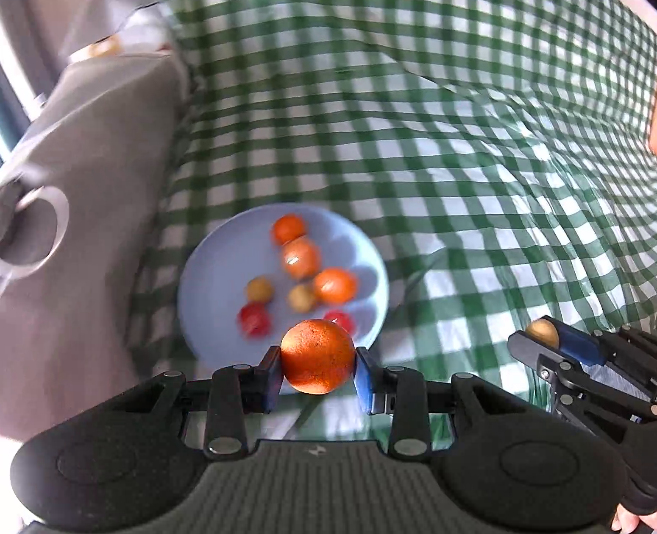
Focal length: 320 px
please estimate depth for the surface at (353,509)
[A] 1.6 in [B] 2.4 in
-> A
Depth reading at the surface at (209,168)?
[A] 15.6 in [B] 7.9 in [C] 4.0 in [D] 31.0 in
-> A
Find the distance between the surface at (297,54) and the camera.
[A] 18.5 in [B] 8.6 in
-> A
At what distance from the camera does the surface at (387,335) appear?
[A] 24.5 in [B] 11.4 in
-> B
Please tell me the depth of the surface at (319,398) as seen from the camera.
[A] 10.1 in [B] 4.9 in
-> A
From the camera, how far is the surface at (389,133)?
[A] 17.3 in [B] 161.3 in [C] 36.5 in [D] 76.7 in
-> A
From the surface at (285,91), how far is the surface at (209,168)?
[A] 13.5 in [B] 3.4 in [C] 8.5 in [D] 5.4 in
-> C
